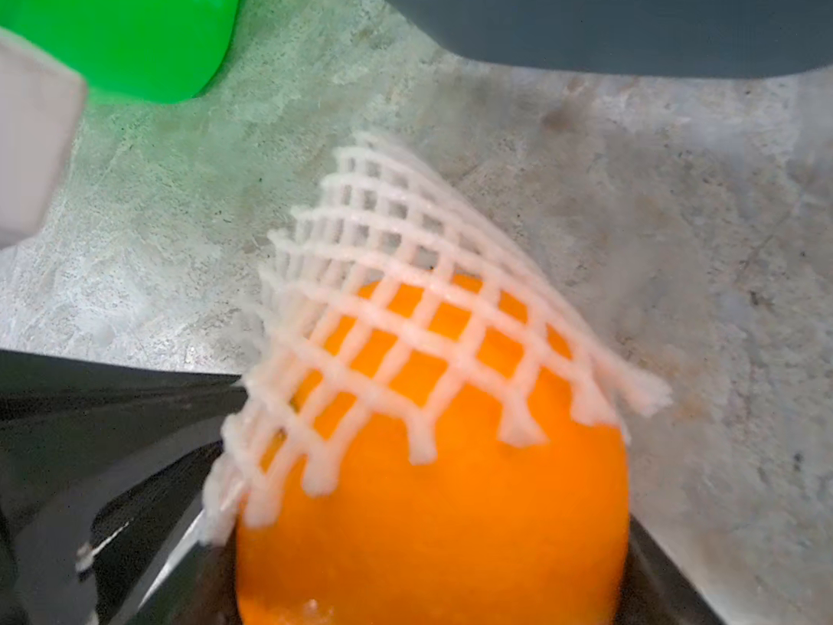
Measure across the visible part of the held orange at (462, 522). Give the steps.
Physical size ≈ 5.3 cm
Edge pixels: (274, 522), (627, 522)
Size in the image = 627 - 274 = 353 px
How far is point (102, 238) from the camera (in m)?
0.293
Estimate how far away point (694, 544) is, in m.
0.121
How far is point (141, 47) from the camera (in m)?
0.214
